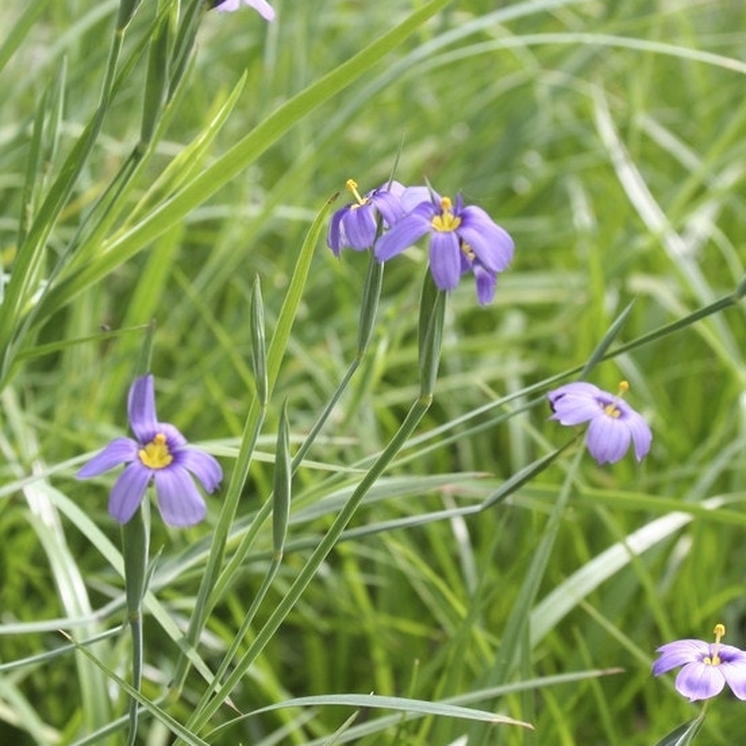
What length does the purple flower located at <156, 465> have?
about 0.019 m

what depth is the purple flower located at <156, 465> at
about 0.281 m

